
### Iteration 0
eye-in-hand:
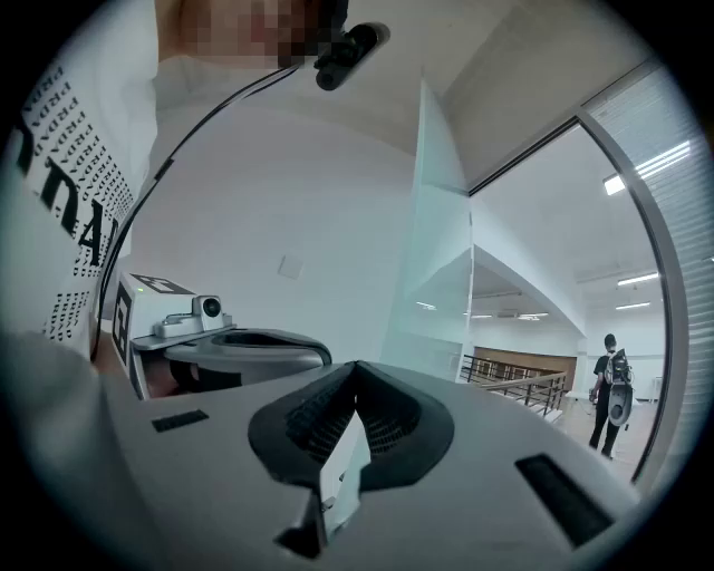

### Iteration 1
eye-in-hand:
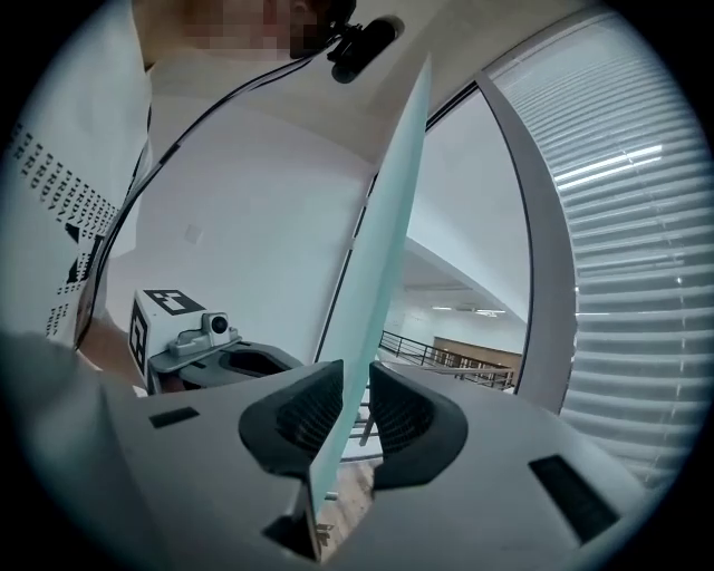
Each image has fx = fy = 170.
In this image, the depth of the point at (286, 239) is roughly 92 centimetres.
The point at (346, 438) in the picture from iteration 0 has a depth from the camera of 88 centimetres.
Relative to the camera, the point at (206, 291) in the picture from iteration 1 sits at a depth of 72 centimetres.
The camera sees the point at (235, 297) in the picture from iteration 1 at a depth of 79 centimetres.
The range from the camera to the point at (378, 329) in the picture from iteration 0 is 110 centimetres.
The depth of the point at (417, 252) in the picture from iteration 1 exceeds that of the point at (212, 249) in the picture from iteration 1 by 55 centimetres.
